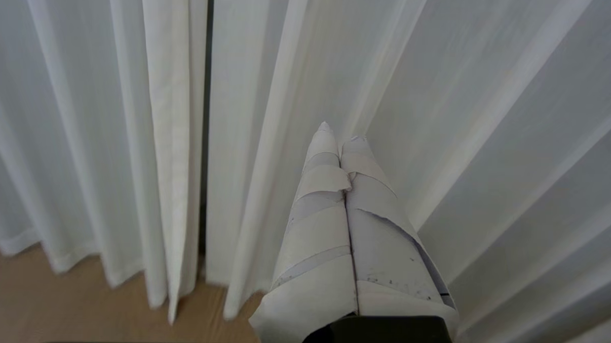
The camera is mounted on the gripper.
[request] Which is the far one, the curtains located at (492, 115) or the thin dark slit located at (206, 115)?
[reply] the thin dark slit
[request] What distance is the point at (599, 92) from the camera at?
[reply] ~56.8 centimetres
[request] How far away from the viewer does the point at (407, 68) sit?
[reply] ~60.0 centimetres
